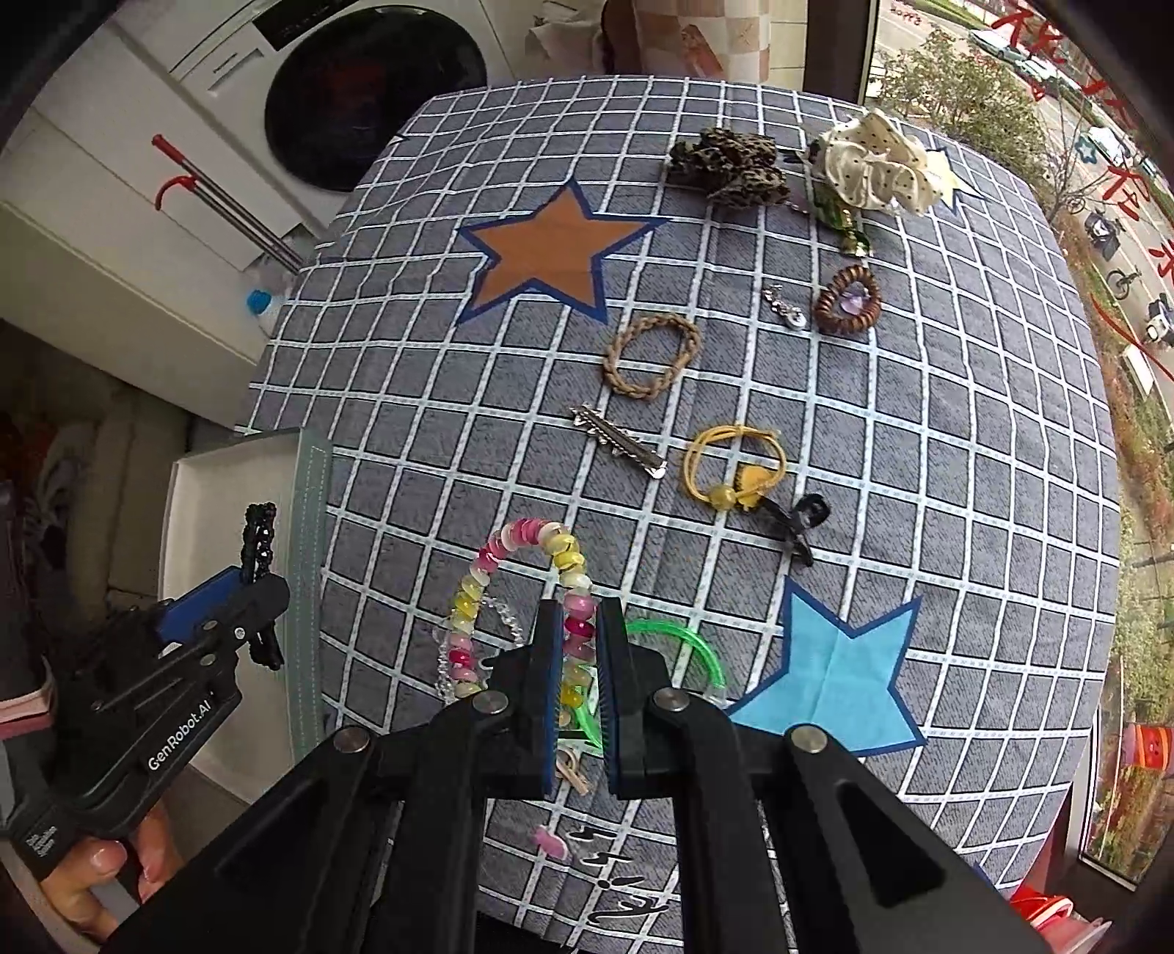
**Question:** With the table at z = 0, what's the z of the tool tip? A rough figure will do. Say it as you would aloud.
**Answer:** Eleven centimetres

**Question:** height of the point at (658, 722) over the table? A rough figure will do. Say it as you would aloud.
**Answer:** Sixteen centimetres

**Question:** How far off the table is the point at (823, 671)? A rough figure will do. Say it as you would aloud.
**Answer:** Zero centimetres

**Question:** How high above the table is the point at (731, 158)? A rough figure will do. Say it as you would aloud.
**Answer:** Four centimetres

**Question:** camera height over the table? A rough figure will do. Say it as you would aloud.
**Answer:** Twenty-four centimetres

